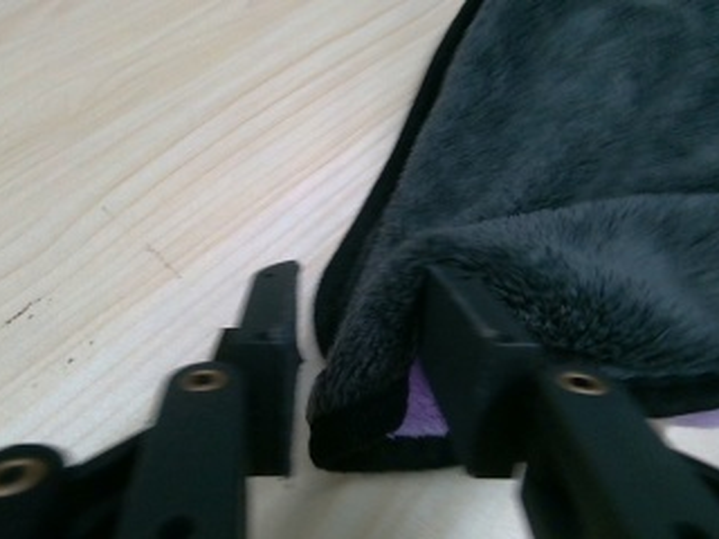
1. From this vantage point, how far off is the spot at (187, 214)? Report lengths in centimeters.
17.2 cm.
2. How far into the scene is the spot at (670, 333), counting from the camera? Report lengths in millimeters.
125 mm.
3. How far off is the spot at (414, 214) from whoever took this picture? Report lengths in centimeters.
16.5 cm.
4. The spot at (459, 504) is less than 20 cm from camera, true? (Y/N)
Y.
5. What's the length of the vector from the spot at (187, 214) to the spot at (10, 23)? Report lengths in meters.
0.163 m.
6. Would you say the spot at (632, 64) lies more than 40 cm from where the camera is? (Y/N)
N.
